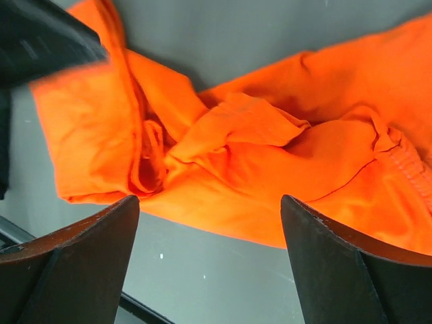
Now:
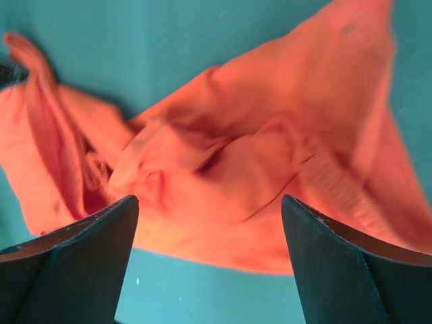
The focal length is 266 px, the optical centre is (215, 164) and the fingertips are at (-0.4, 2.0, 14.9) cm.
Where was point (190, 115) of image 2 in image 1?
[275, 95]
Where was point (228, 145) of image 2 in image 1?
[312, 128]
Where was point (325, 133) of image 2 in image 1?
[409, 128]
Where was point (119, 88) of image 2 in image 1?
[193, 61]
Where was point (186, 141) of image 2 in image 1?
[281, 117]
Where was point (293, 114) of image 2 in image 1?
[379, 106]
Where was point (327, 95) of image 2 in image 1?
[419, 93]
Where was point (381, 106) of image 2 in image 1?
out of view
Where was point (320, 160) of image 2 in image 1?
[402, 152]
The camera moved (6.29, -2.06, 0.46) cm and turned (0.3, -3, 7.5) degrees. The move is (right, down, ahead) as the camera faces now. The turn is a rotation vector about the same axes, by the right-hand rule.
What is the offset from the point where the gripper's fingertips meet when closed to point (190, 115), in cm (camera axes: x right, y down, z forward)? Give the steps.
Match in image 1: (275, 95)
Lens distortion: small
Without the rotation = (275, 95) rotated by (-0.3, 3, -7.5) degrees = (280, 87)
Shift in x = 280 - 190 = 90 px
Pixels from centre = 280 - 215 = 65 px
Depth = (focal length · move right - pixels from centre · move ahead) / shift = (266 · 6.29 - 65 · 0.46) / 90 = (1673.14 - 29.9) / 90 = 1643.24 / 90 = 18.3 cm
Right of the camera = (x - centre x) · depth / focal length = (190 - 215) · 18.3 / 266 = -1.7 cm
Down from the camera = (y - centre y) · depth / focal length = (115 - 164) · 18.3 / 266 = -3.4 cm
From the fingertips = (right, down, depth) - fingertips = (-1.7, -3.4, 18.3) - (-0.4, 2.0, 14.9) = (-1.3, -5.4, 3.4) cm
Would closing now pinch that exact spot? no
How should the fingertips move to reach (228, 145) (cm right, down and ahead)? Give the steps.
Match in image 1: (312, 128)
Lens distortion: small
Without the rotation = (312, 128) rotated by (-0.3, 3, -7.5) degrees = (322, 115)
Shift in x = 322 - 228 = 94 px
Pixels from centre = 322 - 215 = 107 px
Depth = (focal length · move right - pixels from centre · move ahead) / shift = (266 · 6.29 - 107 · 0.46) / 94 = (1673.14 - 49.22) / 94 = 1623.92 / 94 = 17.3 cm
Right of the camera = (x - centre x) · depth / focal length = (228 - 215) · 17.3 / 266 = 0.8 cm
Down from the camera = (y - centre y) · depth / focal length = (145 - 164) · 17.3 / 266 = -1.2 cm
From the fingertips = (right, down, depth) - fingertips = (0.8, -1.2, 17.3) - (-0.4, 2.0, 14.9) = (1.2, -3.2, 2.4) cm
Would closing now pinch that exact spot? no
